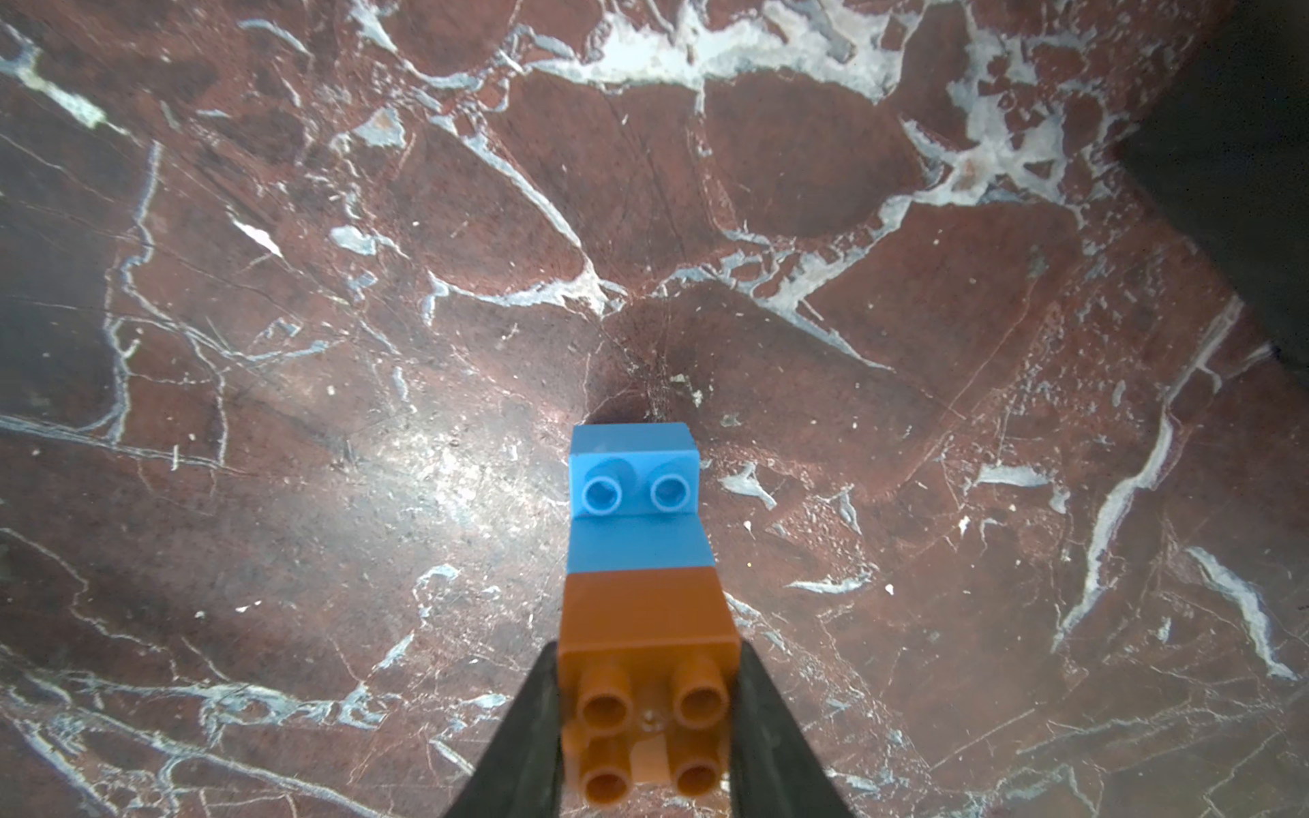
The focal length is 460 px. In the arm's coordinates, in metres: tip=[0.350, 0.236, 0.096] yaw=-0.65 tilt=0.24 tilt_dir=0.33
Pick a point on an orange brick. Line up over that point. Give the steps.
Orange brick: pixel (641, 605)
Where the gripper would land: (646, 664)
Gap right in the image ≈ -0.002 m
Gap up in the image ≈ 0.017 m
Image right, in the arm's axes = (cos(yaw), sin(yaw)) = (cos(-0.65), sin(-0.65)) = (0.796, -0.605)
Image up, in the arm's axes = (-sin(yaw), cos(yaw)) = (0.605, 0.796)
Move = gap right × image right + gap up × image up = -0.002 × (0.796, -0.605) + 0.017 × (0.605, 0.796) = (0.009, 0.015) m
Goal = tip + move = (0.350, 0.236) + (0.009, 0.015) = (0.359, 0.251) m
Distance to move = √(0.009² + 0.015²) = 0.017 m
Lined up to begin with (within 0.02 m)? 0.017 < 0.02, so yes
